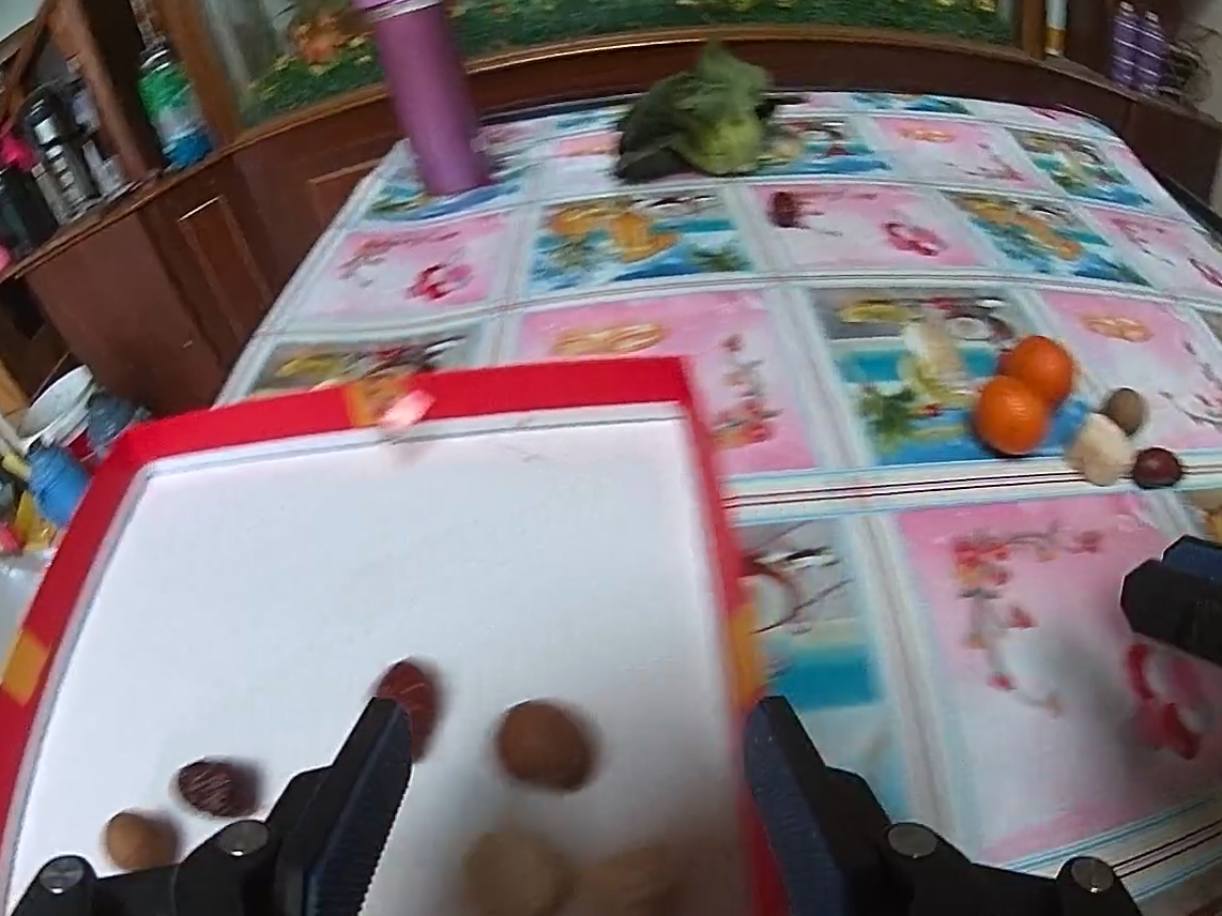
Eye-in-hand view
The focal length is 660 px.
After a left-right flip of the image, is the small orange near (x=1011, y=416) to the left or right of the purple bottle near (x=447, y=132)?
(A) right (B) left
B
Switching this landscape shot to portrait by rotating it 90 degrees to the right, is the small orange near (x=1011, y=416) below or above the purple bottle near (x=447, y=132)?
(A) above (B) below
B
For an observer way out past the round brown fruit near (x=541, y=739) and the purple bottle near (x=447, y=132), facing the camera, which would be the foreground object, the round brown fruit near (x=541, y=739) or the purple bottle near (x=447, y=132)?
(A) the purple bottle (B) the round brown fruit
A
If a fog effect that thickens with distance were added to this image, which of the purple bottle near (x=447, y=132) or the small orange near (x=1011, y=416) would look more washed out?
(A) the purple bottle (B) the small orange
A
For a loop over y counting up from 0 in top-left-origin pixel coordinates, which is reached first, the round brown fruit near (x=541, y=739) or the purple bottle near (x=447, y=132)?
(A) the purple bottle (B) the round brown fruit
A
